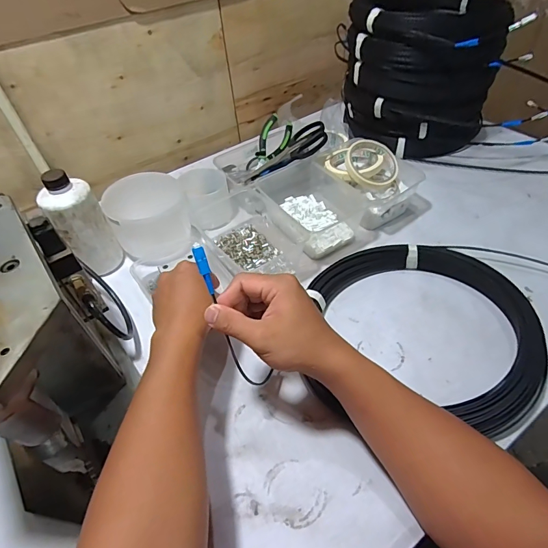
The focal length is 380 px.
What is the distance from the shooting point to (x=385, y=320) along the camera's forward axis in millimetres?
507

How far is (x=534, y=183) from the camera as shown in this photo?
68.3 cm

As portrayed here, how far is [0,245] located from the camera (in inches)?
13.04

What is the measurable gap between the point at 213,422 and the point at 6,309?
24.4 cm

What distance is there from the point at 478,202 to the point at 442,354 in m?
0.34

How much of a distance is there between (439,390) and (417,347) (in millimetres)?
61

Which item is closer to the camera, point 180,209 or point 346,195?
point 180,209

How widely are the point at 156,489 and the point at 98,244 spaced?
409 millimetres

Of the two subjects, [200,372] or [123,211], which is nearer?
[200,372]

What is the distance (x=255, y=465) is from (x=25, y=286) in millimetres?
276

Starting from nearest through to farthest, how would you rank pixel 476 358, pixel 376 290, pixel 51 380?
pixel 51 380, pixel 476 358, pixel 376 290

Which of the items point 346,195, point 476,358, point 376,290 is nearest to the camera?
point 476,358

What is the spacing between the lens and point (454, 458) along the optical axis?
0.30 m

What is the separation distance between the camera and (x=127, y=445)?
29.4 centimetres

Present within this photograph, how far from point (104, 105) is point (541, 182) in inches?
33.52

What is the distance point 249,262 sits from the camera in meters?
0.59

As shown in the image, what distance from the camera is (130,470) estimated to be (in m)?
0.28

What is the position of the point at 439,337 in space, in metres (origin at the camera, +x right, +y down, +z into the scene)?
(0.215, 0.082, 0.477)

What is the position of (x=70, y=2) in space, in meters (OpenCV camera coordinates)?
(-0.340, -0.453, 0.669)

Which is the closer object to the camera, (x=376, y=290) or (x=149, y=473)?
(x=149, y=473)

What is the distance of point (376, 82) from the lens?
0.70 metres

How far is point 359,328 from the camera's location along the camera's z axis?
502mm

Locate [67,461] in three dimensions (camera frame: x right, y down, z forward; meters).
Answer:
(-0.172, 0.157, 0.309)
